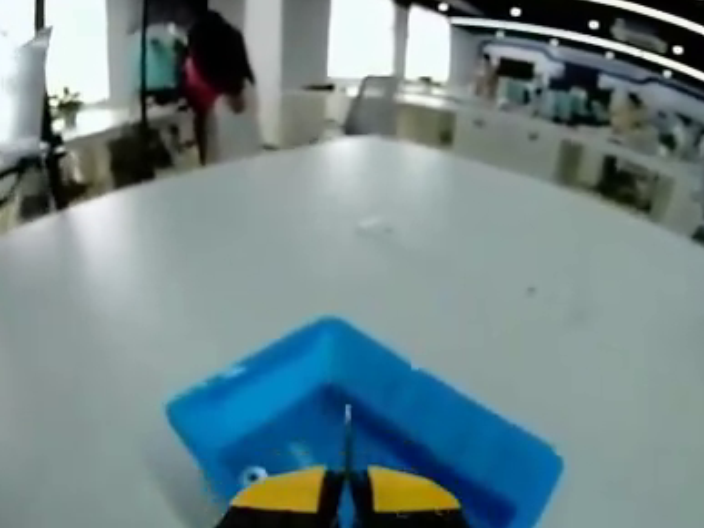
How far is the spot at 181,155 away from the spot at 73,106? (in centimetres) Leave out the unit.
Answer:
122
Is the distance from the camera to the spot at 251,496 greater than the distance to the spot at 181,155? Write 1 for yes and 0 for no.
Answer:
0
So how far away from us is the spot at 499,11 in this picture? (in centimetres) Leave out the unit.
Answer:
423
